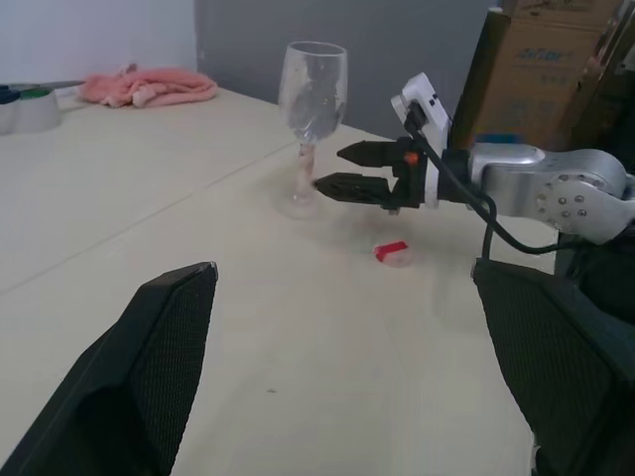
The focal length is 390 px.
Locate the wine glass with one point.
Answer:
(311,119)

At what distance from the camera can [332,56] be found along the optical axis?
0.342 m

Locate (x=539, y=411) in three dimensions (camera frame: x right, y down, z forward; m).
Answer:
(0.042, 0.033, 0.074)

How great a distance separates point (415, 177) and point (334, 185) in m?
0.073

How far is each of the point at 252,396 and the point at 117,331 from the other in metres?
0.201

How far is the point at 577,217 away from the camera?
0.302 m

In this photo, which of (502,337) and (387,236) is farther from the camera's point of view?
(387,236)

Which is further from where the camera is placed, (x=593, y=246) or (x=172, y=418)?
(x=593, y=246)

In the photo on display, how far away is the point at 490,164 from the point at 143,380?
32.4cm

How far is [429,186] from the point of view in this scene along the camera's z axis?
33.8 cm

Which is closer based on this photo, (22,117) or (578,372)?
(578,372)

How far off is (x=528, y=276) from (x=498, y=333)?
0.060ft

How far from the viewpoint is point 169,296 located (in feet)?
0.245

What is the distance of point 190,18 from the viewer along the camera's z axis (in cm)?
79.6

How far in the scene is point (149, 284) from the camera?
0.080 metres

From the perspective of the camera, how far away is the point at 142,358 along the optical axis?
6.2 cm

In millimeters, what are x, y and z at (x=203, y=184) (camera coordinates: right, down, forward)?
(-134, -64, 457)

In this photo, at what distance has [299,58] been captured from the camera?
0.343m
